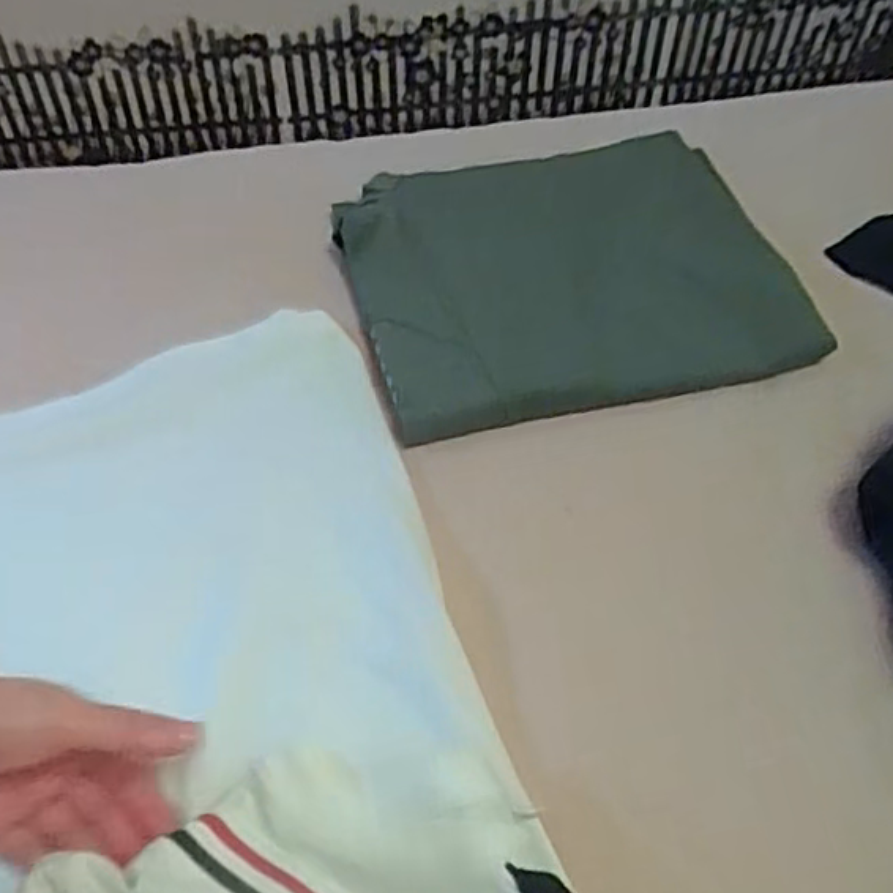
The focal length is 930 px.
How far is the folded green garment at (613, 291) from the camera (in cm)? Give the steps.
Edges: (368, 345), (791, 265)
Actual span ≈ 27.1 cm
Span in the image = √((791 − 368)² + (345 − 265)²) = 430 px
Distance = focal length × actual span / span in the image = 930 × 27.1 / 430 = 58.6 cm
